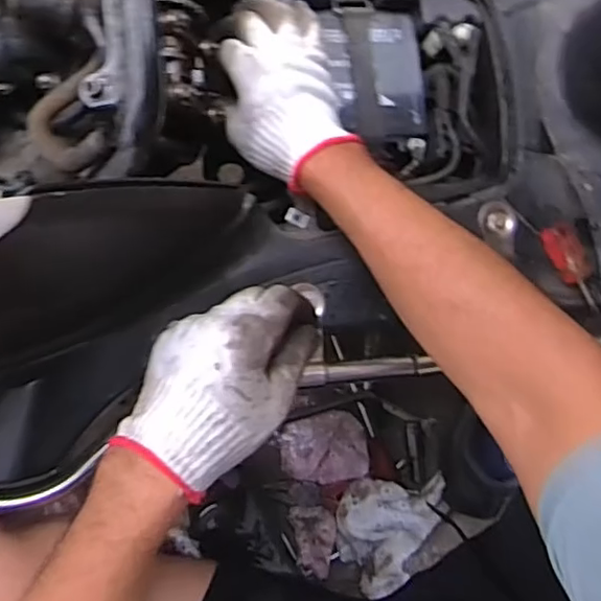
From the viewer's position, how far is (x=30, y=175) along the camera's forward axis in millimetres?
430

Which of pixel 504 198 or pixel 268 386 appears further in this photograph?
pixel 504 198

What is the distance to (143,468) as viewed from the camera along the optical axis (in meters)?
0.36

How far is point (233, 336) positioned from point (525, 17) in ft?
1.35

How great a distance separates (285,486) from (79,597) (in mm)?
494

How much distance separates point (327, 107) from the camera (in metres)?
0.50

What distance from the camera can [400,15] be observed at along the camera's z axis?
0.57m

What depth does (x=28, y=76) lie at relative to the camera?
1.354ft

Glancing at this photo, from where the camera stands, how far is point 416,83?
0.58 metres

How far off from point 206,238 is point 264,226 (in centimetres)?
5.3

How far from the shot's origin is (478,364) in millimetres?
389

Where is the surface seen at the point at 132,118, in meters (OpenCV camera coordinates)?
(-0.099, -0.107, 0.371)

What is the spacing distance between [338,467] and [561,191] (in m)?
0.44

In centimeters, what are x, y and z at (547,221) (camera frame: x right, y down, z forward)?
(21.6, -7.0, 55.9)

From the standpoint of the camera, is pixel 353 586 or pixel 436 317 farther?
pixel 353 586

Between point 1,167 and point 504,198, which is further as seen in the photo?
point 504,198

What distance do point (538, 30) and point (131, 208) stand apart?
0.40 metres

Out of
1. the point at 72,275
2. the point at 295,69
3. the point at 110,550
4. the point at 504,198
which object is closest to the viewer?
the point at 110,550

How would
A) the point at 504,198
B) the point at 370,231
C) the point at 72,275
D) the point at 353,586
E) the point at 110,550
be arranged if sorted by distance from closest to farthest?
the point at 110,550, the point at 72,275, the point at 370,231, the point at 504,198, the point at 353,586

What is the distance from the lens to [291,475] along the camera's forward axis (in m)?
0.83

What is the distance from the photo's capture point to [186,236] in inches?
17.73

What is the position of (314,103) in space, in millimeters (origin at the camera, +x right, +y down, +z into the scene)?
(10, -151, 487)

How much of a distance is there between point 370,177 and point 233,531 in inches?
18.21
